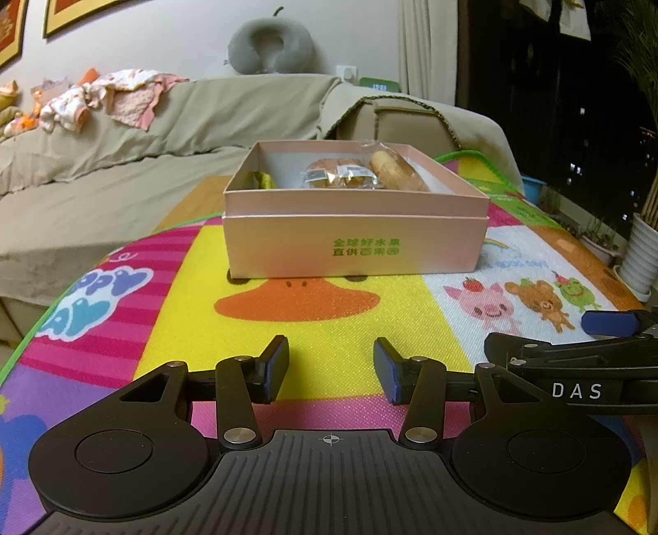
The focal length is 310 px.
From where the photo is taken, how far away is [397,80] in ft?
3.63

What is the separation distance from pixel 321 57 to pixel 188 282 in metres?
1.20

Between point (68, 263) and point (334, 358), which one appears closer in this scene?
point (334, 358)

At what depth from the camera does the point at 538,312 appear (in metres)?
0.20

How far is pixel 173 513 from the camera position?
36mm

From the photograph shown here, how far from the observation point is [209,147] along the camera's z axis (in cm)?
95.8

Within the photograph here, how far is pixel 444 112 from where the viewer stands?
0.45 meters

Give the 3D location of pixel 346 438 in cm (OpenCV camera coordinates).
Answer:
(0.3, 3.8, 6.2)

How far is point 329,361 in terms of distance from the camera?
164 mm

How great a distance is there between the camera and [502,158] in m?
0.48

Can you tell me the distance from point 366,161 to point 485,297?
22.0 cm

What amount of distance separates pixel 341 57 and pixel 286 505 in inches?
53.49

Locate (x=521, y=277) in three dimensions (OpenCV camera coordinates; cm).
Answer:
(17.3, 0.6, 24.2)

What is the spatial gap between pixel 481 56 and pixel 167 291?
0.98 metres

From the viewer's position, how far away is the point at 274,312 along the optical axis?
0.20 meters

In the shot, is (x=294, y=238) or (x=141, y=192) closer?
(x=294, y=238)
